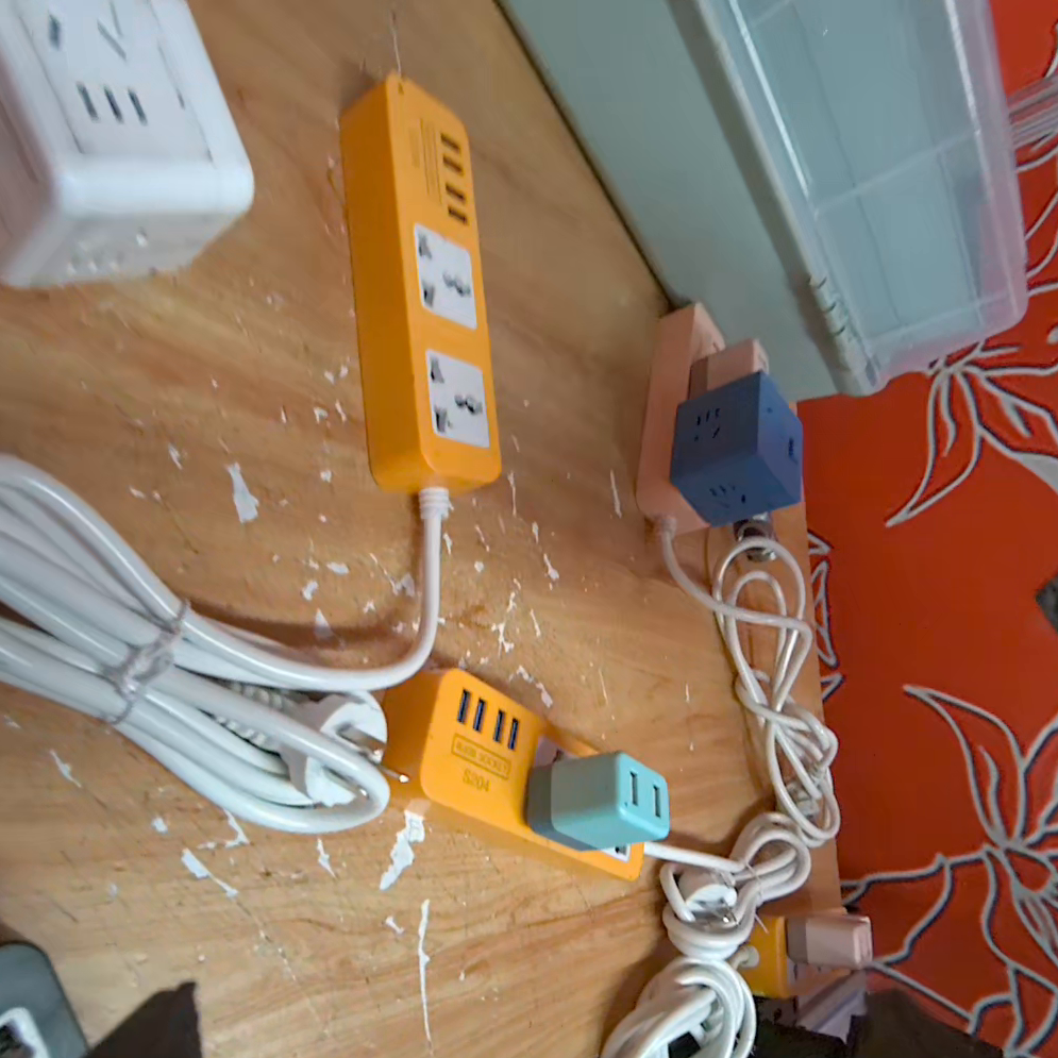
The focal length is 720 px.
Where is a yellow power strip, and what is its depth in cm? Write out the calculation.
Pixel: (426, 360)
Edges: (395, 75), (439, 485)
Size in pixels = √((439 - 395)² + (485 - 75)²) = 412 px
Real size ≈ 15.9 cm
Depth = focal length × real size / size in pixels = 720 × 15.9 / 412 = 27.8 cm
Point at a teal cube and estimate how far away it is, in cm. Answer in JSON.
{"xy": [610, 800], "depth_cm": 27.0}
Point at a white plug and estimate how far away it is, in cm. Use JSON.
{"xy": [107, 179], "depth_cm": 17.1}
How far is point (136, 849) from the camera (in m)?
0.21
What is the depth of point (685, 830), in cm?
45.7
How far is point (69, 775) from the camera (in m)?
0.20
